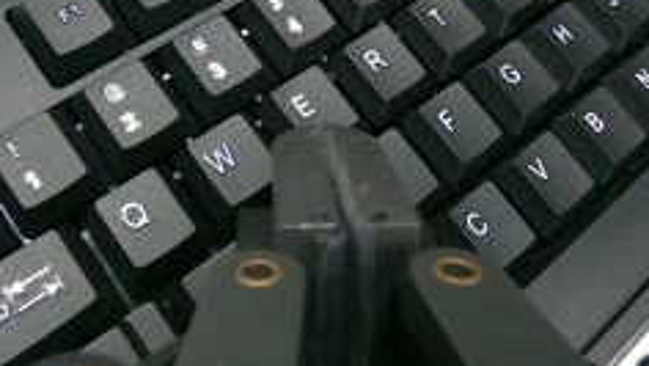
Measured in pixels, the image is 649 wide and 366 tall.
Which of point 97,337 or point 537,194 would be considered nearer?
point 97,337

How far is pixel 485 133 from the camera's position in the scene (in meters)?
0.122

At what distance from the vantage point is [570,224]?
0.131m

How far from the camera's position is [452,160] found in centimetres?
11.9

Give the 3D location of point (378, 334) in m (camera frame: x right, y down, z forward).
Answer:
(0.007, 0.019, 0.079)

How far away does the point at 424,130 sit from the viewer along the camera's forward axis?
0.121 m

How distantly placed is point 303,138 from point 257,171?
0.71 inches

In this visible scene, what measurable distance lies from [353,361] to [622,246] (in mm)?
72

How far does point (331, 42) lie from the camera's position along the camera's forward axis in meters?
0.122

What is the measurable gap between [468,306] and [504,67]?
7.7 centimetres

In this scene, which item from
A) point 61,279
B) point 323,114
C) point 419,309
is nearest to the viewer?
point 419,309

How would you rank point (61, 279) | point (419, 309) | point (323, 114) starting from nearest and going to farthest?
1. point (419, 309)
2. point (61, 279)
3. point (323, 114)

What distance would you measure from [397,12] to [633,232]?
0.066 metres

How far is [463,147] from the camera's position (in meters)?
0.120

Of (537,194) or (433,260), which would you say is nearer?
(433,260)

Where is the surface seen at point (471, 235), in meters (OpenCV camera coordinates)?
(0.027, 0.010, 0.116)

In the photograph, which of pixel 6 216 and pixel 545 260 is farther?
pixel 545 260

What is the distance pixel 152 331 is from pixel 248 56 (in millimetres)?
53

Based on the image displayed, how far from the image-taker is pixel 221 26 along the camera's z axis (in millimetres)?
114

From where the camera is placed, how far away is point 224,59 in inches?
4.40

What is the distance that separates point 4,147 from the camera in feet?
0.320

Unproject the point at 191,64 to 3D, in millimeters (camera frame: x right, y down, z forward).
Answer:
(-25, -22, 110)

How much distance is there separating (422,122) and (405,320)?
5.6 cm
